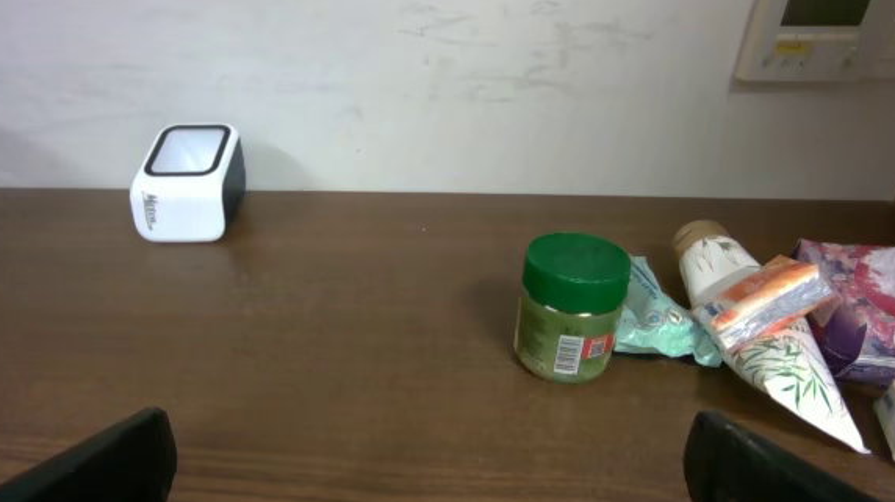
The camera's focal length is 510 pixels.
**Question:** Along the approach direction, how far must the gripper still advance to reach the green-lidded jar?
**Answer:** About 0.209 meters

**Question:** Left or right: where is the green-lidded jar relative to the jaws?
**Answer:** Right

